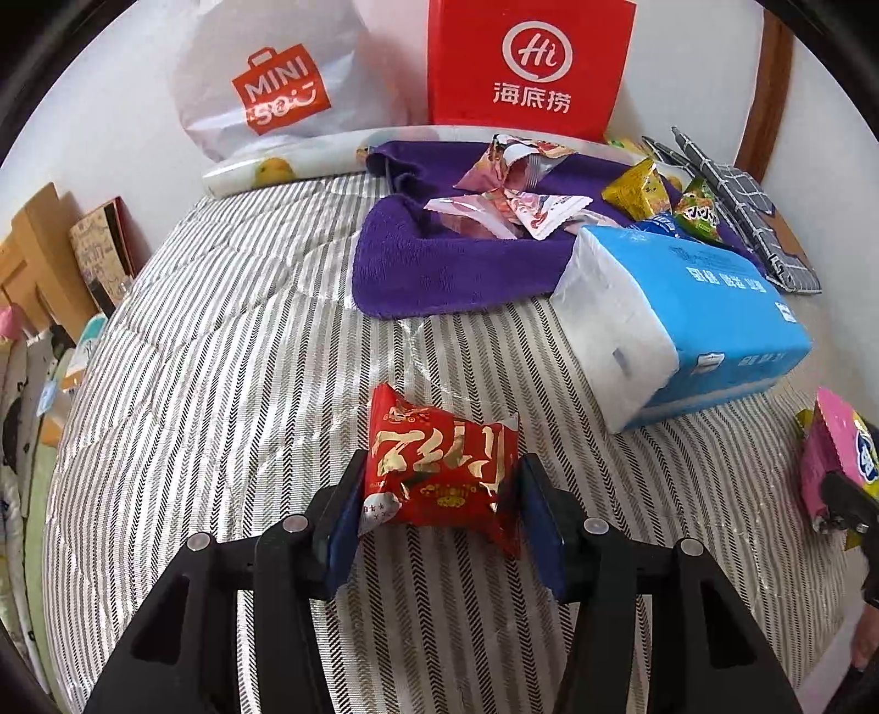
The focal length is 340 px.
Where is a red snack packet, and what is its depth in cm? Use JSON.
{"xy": [440, 469], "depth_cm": 9.5}
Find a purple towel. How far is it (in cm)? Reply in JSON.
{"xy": [413, 266], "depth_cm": 15.6}
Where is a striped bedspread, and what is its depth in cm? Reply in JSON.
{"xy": [224, 397], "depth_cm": 13.7}
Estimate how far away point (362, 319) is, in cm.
17.2
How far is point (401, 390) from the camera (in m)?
0.15
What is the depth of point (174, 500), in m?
0.10
